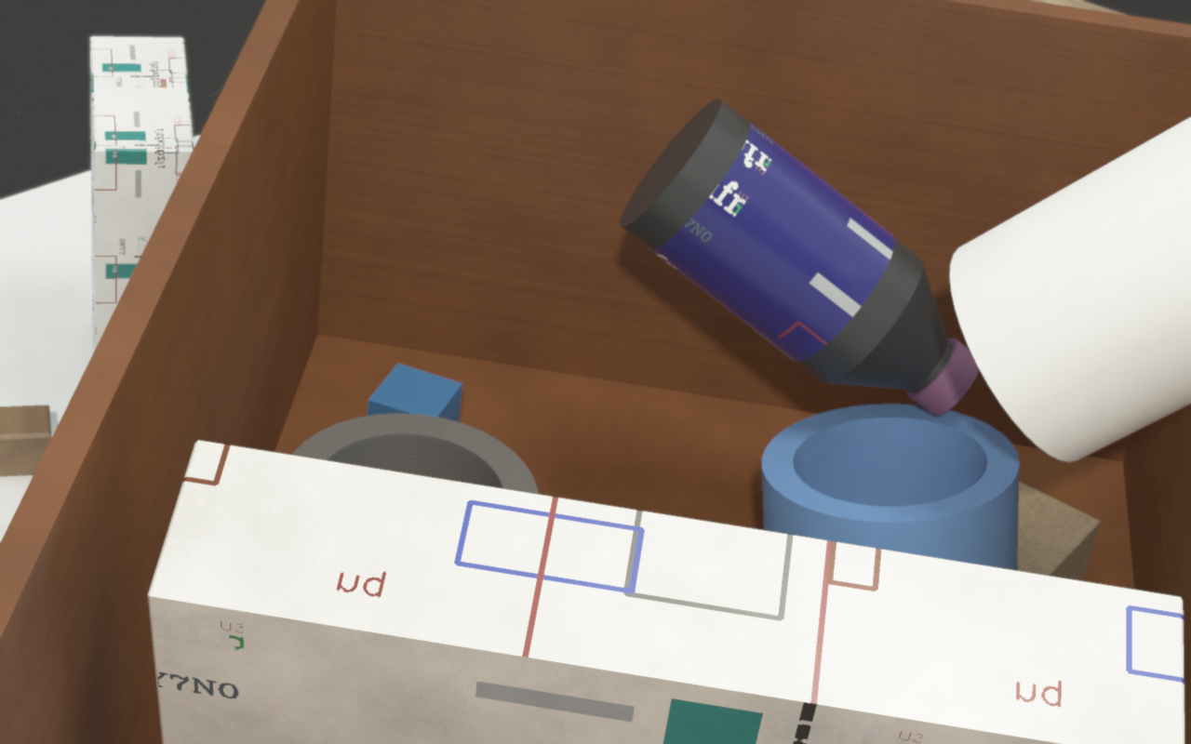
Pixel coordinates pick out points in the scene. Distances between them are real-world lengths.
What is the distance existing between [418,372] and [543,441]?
6.6cm

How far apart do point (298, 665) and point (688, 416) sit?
432mm

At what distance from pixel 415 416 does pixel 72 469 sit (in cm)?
32.9

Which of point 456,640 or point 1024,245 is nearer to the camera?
point 456,640

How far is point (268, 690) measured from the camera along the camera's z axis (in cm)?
76.2

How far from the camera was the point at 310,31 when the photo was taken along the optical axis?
102.0 centimetres

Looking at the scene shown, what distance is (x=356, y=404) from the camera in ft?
3.73

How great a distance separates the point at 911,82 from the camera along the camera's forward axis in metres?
1.07

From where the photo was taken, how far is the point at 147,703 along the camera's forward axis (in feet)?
2.95

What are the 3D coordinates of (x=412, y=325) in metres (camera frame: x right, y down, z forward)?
(-0.084, -0.022, 1.167)

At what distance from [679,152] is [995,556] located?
19.9cm

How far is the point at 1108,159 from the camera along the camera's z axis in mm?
1076

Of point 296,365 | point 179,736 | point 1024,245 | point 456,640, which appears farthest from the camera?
point 296,365

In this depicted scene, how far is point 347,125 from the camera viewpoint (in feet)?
3.64

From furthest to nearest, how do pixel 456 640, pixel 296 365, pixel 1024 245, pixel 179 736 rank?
pixel 296 365
pixel 1024 245
pixel 179 736
pixel 456 640

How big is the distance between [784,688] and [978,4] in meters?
0.41

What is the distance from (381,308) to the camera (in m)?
1.16

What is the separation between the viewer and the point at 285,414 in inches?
43.90

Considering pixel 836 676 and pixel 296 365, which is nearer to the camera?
pixel 836 676

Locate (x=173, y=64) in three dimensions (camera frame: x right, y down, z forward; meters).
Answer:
(-0.178, -0.130, 1.070)

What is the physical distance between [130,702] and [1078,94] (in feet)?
1.54

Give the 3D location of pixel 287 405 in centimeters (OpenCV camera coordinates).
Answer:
(-13.6, 1.5, 111.9)
